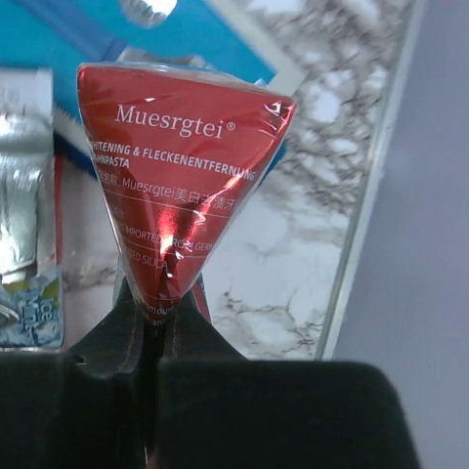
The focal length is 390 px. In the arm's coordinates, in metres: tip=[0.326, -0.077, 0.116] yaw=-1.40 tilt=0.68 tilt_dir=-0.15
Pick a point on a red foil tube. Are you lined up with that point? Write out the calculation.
Red foil tube: at (186, 141)
Where the gripper would land, going straight down: (128, 232)
Offset right in the image ~ -0.005 m (measured parallel to the ground, though from here the point appears right of the landing spot)
Offset up in the image ~ 0.054 m
Image right, in the arm's axes = (cos(yaw), sin(yaw)) = (cos(-1.40), sin(-1.40)) = (0.170, -0.985)
Image up, in the arm's axes = (-sin(yaw), cos(yaw)) = (0.985, 0.170)
Move = offset right * image right + offset up * image up = -0.005 * (0.170, -0.985) + 0.054 * (0.985, 0.170) = (0.052, 0.014) m
Target = tip + move = (0.326, -0.077) + (0.052, 0.014) = (0.378, -0.063) m
Length of the move = sqrt(0.052**2 + 0.014**2) = 0.054 m
Lined up (within 0.02 m)? 0.054 >= 0.02, so no
